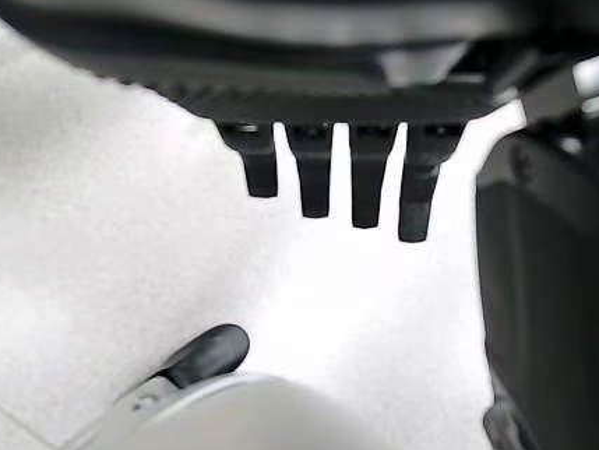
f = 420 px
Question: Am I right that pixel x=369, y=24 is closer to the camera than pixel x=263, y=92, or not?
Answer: yep

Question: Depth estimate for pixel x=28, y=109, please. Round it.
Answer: ~57 cm

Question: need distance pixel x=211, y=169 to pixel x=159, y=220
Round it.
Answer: ~10 cm

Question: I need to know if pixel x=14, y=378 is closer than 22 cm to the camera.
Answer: nope

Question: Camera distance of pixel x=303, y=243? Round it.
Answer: ~68 cm

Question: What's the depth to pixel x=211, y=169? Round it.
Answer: ~62 cm

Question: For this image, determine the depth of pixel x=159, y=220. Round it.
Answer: ~60 cm

